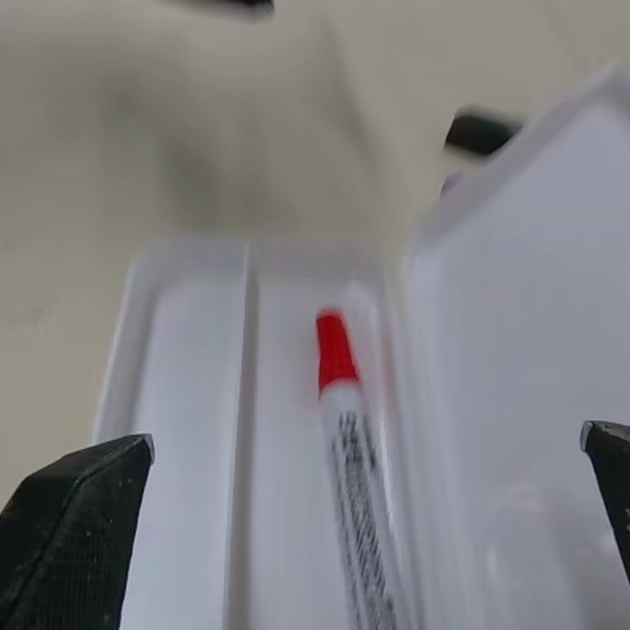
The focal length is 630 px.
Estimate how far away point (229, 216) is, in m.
0.25
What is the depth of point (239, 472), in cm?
17.9
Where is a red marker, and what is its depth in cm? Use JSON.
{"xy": [357, 526], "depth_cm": 16.7}
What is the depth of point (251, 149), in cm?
28.1
